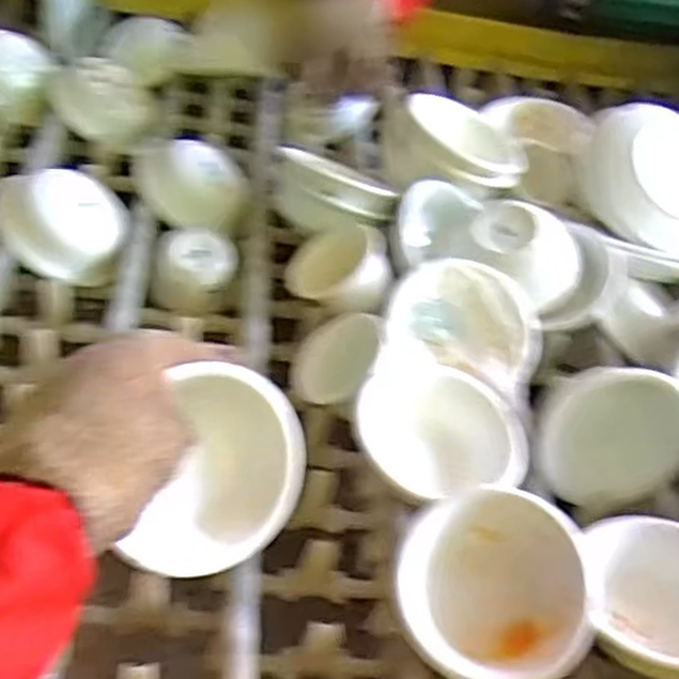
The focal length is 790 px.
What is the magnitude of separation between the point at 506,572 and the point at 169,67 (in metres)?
0.634

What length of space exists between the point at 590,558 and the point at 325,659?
18.6cm

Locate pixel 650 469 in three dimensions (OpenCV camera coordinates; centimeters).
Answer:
(22.6, 9.5, 57.1)

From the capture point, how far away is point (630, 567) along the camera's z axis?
51.1 cm

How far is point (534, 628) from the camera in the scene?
47.3 cm

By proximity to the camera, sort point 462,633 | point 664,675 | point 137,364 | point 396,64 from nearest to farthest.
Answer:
point 137,364 < point 664,675 < point 462,633 < point 396,64

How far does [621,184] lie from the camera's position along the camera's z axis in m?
0.728

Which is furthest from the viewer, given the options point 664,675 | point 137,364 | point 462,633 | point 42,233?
point 42,233

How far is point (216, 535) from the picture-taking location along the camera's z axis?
1.510ft

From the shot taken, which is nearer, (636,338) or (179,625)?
(179,625)

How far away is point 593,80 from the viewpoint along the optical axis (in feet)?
3.542

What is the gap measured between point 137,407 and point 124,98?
52.7 cm

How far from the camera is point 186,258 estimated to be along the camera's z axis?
2.220ft

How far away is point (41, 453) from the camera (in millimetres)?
343

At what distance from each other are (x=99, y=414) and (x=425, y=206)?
0.391 m

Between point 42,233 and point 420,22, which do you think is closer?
point 42,233

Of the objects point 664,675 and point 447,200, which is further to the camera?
point 447,200

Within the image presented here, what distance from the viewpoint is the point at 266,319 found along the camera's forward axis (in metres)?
0.633

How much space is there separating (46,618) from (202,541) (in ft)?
0.452

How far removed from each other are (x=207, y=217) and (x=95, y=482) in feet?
1.390

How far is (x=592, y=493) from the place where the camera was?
0.573 metres

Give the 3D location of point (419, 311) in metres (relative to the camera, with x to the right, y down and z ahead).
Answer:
(0.063, -0.022, 0.621)

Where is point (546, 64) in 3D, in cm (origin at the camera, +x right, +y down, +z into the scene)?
(28.2, -37.3, 107.1)
